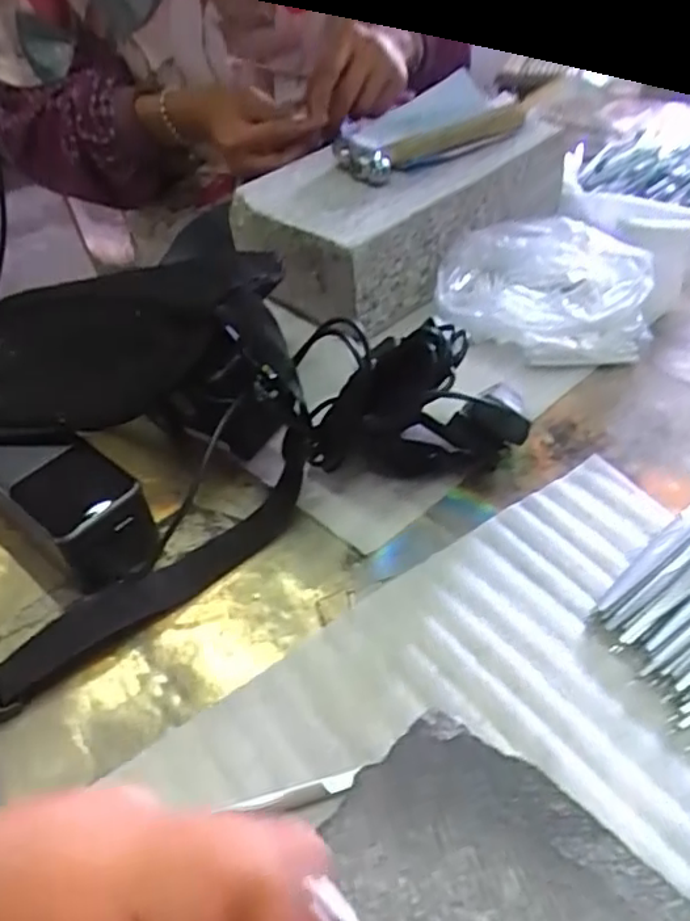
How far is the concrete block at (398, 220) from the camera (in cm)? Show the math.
Edges: (273, 292), (562, 159)
Real span ≈ 25.2 cm
Apparent span = √((562 - 273)² + (292 - 159)²) = 318 px
Focal length ≈ 740 px
Distance from the camera = focal length × real span / apparent span = 740 × 25.2 / 318 = 58.6 cm
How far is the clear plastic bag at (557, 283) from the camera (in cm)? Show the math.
Edges: (435, 288), (653, 288)
Real span ≈ 15.4 cm
Apparent span = 653 - 435 = 218 px
Distance from the camera = focal length × real span / apparent span = 740 × 15.4 / 218 = 52.3 cm
